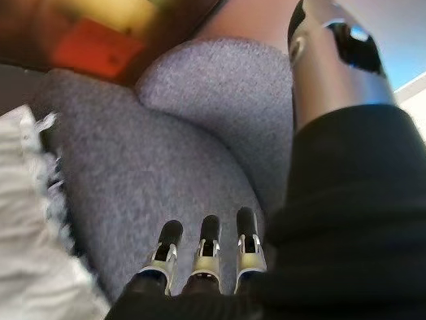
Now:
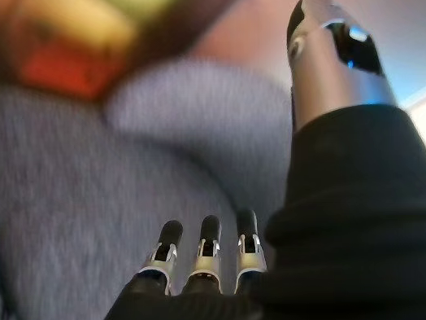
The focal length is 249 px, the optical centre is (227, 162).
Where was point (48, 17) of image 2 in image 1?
[75, 2]
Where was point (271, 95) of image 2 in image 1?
[285, 73]
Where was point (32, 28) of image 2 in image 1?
[62, 14]
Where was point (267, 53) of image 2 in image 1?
[281, 30]
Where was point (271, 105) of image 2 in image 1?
[285, 82]
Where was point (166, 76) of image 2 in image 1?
[190, 58]
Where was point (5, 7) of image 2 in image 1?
out of view
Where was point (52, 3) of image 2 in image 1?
out of view
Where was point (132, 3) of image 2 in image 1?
out of view
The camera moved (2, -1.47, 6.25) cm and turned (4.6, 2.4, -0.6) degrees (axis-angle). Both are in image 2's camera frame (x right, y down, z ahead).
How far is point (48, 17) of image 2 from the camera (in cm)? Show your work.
In image 1: (75, 2)
Lens distortion: small
With the camera's turn undone = (75, 2) rotated by (-4.6, -2.4, 0.6) degrees = (70, 24)
Disparity in x = 70 - 48 = 22 px
Pixels from centre = 70 - 227 = -157 px
Depth = (focal length · move right - pixels from centre · move ahead) / disparity = (249 · 2 - (-157) · 6.25) / 22 = (498 - (-981.25)) / 22 = 1479.25 / 22 = 67.2 cm
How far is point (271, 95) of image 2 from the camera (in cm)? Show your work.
In image 1: (285, 73)
Lens distortion: small
With the camera's turn undone = (285, 73) rotated by (-4.6, -2.4, 0.6) degrees = (274, 96)
Disparity in x = 274 - 271 = 3 px, too small to triangulate
Depth ≈ 62.2 cm
